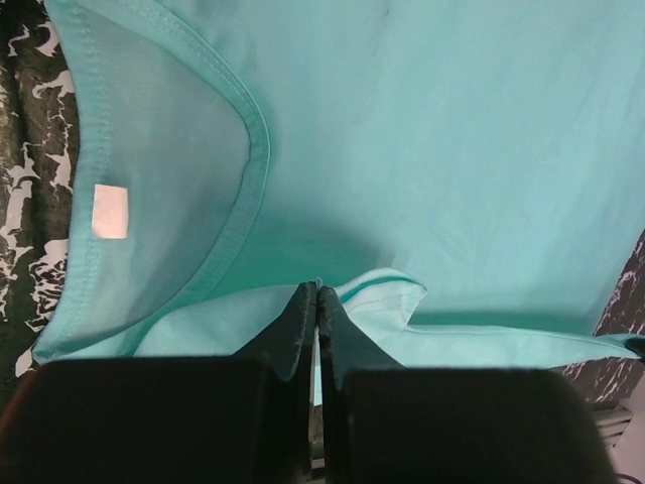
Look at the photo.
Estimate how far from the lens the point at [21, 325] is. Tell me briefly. The estimated depth of the point at [21, 325] from the camera is 19.7 cm.
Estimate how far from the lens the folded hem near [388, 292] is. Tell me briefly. The estimated depth of the folded hem near [388, 292] from the camera is 26.3 cm.
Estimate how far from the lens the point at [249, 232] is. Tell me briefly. The estimated depth of the point at [249, 232] from the camera is 23.4 cm.
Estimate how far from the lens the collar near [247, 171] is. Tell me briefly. The estimated depth of the collar near [247, 171] from the camera is 22.1 cm.
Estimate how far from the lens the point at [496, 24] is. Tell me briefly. The estimated depth of the point at [496, 24] from the camera is 26.5 cm.
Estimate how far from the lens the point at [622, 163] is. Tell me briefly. The estimated depth of the point at [622, 163] from the camera is 40.1 cm.
